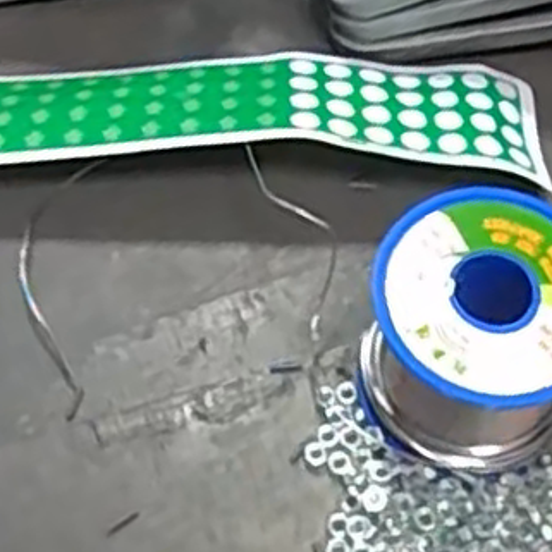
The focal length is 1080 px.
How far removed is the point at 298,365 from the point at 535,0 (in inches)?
6.47

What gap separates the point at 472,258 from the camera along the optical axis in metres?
0.300

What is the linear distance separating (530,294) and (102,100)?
0.173m

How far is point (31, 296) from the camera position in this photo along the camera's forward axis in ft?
1.203

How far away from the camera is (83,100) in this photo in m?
0.384

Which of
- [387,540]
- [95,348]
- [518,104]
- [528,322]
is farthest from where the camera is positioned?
[518,104]

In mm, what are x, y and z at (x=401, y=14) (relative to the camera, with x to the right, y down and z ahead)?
(47, -97, 392)

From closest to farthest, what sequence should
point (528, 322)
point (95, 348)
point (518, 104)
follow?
point (528, 322) < point (95, 348) < point (518, 104)

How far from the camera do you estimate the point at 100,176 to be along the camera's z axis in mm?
391

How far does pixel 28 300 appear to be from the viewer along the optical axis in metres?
0.364

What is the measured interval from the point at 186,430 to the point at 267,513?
36 millimetres

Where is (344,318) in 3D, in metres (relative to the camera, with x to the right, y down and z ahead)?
(0.023, 0.014, 0.363)

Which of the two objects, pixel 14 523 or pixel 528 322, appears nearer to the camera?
pixel 528 322

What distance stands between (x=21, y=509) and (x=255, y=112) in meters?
0.146

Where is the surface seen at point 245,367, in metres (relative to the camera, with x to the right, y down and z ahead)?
(-0.010, 0.029, 0.352)

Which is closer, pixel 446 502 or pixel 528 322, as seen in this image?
pixel 528 322

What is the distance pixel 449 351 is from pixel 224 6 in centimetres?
20.5

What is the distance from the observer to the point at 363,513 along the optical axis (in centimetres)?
32.4

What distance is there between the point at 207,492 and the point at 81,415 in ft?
0.156

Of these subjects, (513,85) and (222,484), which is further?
(513,85)

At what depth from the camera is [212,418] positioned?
0.342m

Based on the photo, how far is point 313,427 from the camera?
13.33 inches

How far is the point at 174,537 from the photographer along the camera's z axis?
324mm
